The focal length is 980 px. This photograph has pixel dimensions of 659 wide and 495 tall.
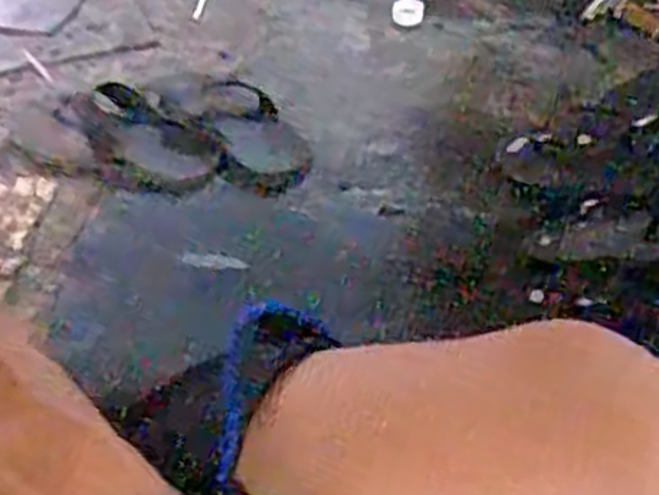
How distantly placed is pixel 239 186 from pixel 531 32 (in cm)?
47.0

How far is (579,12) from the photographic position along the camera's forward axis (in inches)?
48.10

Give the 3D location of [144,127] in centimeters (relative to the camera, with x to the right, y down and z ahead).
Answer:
(-20.3, -13.2, 106.8)

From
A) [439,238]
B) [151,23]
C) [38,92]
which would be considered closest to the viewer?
[439,238]

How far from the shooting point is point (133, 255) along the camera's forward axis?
97.9 cm

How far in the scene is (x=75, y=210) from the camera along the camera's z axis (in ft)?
3.284

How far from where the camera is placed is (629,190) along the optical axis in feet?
3.120

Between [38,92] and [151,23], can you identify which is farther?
[151,23]

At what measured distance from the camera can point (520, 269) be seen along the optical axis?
969 mm

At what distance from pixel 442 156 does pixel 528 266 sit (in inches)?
6.30

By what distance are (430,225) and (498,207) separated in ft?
0.236

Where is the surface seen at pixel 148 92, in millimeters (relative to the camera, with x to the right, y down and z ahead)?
(-203, -174, 1091)

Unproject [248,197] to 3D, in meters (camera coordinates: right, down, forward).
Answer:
(-0.084, -0.052, 1.015)

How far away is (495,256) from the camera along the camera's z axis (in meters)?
0.971

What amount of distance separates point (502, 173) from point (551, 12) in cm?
34.1

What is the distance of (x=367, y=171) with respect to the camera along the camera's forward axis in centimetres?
104.0

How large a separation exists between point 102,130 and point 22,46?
0.729 ft

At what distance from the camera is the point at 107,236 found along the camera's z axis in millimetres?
990

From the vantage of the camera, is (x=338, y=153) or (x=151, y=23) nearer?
(x=338, y=153)

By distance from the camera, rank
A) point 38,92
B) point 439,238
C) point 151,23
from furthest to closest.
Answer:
point 151,23 > point 38,92 > point 439,238

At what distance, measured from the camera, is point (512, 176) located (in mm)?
1001

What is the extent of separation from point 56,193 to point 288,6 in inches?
18.05

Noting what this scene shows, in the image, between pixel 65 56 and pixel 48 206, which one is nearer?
pixel 48 206
